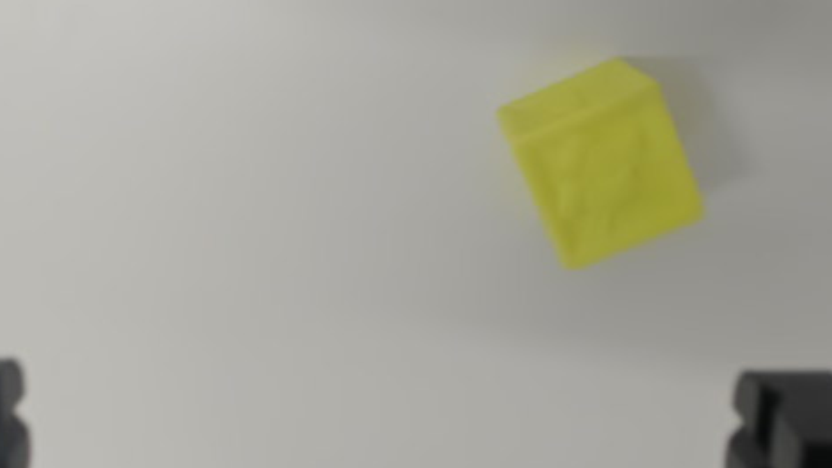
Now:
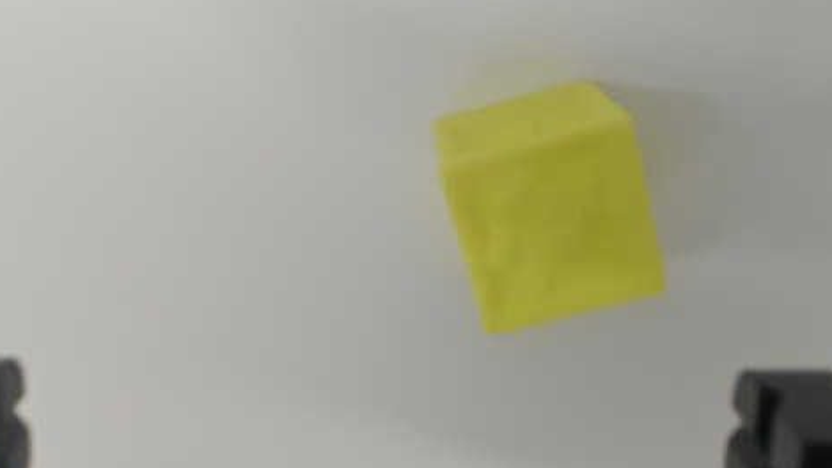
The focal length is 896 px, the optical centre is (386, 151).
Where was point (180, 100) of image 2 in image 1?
[291, 122]
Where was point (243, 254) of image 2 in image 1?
[357, 239]
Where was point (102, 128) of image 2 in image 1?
[232, 153]
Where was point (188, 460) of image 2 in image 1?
[334, 414]
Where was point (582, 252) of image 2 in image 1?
[634, 195]
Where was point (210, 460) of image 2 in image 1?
[351, 412]
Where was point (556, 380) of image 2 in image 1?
[627, 308]
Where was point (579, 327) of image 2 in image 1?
[640, 261]
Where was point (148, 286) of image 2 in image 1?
[283, 276]
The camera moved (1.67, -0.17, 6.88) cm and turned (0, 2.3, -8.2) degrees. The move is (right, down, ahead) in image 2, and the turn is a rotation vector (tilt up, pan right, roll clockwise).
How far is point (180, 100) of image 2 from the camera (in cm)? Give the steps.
In image 1: (291, 122)
Lens distortion: small
Without the rotation = (291, 122) rotated by (0, -2.3, 8.2) degrees = (260, 106)
Disparity in x = 260 - 180 = 80 px
Pixels from centre = 260 - 386 = -126 px
Depth = (focal length * move right - pixels from centre * move ahead) / disparity = (896 * 1.67 - (-126) * 6.88) / 80 = (1496.32 - (-866.88)) / 80 = 2363.2 / 80 = 29.5 cm
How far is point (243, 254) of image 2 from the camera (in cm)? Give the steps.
In image 1: (357, 239)
Lens distortion: small
Without the rotation = (357, 239) rotated by (0, -2.3, 8.2) degrees = (309, 232)
Disparity in x = 309 - 243 = 66 px
Pixels from centre = 309 - 386 = -77 px
Depth = (focal length * move right - pixels from centre * move ahead) / disparity = (896 * 1.67 - (-77) * 6.88) / 66 = (1496.32 - (-529.76)) / 66 = 2026.08 / 66 = 30.7 cm
